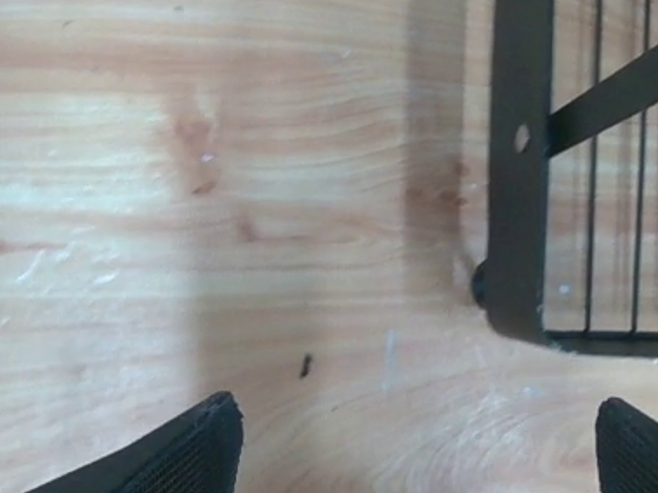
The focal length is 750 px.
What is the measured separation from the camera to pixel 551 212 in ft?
0.891

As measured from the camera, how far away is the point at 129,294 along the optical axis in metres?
0.254

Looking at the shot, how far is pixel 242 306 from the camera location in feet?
0.846

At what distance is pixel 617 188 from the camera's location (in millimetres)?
275

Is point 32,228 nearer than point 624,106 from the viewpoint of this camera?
No

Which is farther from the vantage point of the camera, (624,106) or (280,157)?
(280,157)

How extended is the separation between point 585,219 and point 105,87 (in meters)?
0.173

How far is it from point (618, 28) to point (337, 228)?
131 mm

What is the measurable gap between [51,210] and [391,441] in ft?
0.447

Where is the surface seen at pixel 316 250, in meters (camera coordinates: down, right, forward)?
(0.002, -0.003, 0.262)

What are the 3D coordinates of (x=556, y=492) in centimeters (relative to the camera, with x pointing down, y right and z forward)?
(9.2, 8.5, 26.7)

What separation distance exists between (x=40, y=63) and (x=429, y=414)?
0.566 ft

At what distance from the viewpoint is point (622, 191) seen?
10.83 inches

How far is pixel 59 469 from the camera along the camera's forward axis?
249 mm

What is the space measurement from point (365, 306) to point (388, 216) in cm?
3.3

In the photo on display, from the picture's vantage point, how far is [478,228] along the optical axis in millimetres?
268

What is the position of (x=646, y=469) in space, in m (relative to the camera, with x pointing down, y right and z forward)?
(0.035, 0.049, 0.109)

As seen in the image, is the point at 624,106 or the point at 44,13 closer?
the point at 624,106

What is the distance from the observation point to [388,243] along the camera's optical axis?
264 mm

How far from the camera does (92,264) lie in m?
0.253

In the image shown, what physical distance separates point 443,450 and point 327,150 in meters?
0.114
